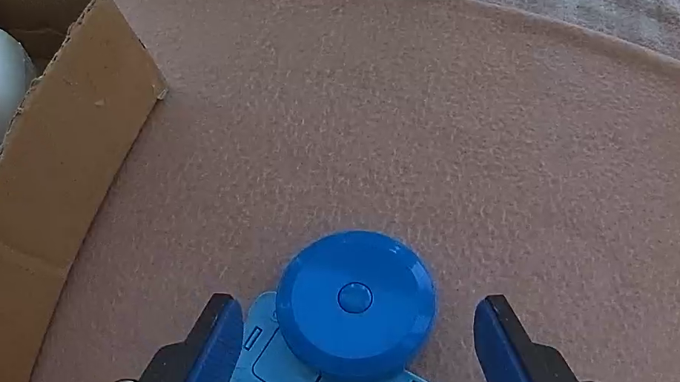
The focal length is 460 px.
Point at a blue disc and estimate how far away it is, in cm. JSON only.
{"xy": [356, 299], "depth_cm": 13.6}
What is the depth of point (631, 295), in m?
0.141
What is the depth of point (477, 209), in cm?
16.2
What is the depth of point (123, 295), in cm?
16.1
